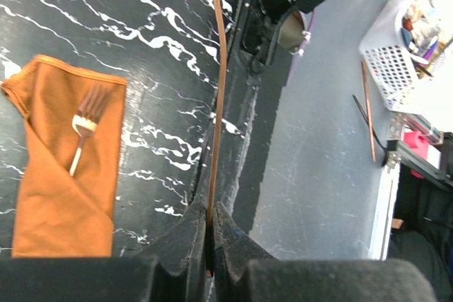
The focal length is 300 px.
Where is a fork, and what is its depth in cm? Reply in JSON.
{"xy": [91, 107], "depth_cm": 33.9}
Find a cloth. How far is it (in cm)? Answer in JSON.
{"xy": [63, 227], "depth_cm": 31.4}
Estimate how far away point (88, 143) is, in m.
0.34
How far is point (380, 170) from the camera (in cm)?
72.1
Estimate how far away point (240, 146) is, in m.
0.48
